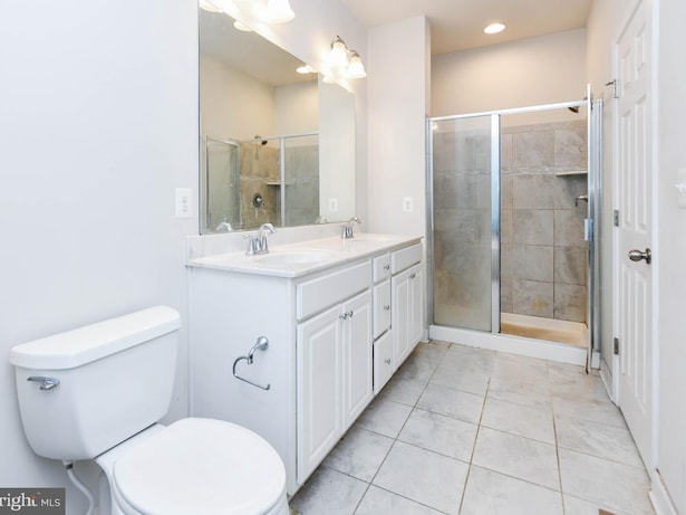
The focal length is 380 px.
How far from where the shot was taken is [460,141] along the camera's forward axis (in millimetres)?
2884

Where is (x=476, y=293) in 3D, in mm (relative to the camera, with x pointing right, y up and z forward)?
(1018, -271, 2917)

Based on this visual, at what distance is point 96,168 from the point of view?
1.17 meters

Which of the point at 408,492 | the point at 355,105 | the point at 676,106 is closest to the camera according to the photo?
the point at 676,106

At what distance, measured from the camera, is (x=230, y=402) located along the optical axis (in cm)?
138

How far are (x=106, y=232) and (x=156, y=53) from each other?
67cm

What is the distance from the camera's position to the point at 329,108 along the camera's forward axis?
2470 millimetres

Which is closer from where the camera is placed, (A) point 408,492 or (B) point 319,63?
(A) point 408,492

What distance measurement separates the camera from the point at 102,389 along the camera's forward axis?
1.00 meters

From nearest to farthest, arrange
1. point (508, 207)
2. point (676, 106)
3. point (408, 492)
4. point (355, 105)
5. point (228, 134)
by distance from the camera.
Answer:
1. point (676, 106)
2. point (408, 492)
3. point (228, 134)
4. point (355, 105)
5. point (508, 207)

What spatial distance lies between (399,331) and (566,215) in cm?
199

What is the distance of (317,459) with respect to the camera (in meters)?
1.38

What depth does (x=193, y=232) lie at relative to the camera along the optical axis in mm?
1504

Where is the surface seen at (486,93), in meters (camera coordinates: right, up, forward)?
(1.30, 1.48, 3.47)

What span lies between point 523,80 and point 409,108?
1.23 meters

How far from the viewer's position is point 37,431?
3.23 feet

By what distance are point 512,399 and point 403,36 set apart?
2.58 meters

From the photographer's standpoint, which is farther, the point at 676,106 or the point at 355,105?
the point at 355,105

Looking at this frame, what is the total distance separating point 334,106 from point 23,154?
1.86 meters

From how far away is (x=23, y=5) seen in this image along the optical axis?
39.3 inches

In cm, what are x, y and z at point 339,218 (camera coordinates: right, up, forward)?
(-2, 27, 263)

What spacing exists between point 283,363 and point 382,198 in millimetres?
2021
